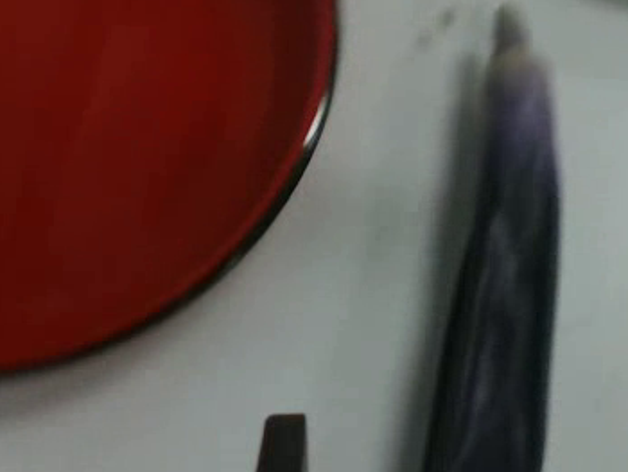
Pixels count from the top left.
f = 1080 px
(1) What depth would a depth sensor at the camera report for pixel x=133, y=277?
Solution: 0.375 metres
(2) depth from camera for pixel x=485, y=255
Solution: 0.361 metres
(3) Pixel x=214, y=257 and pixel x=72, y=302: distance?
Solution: 0.055 metres
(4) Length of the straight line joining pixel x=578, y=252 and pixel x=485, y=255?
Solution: 0.049 metres
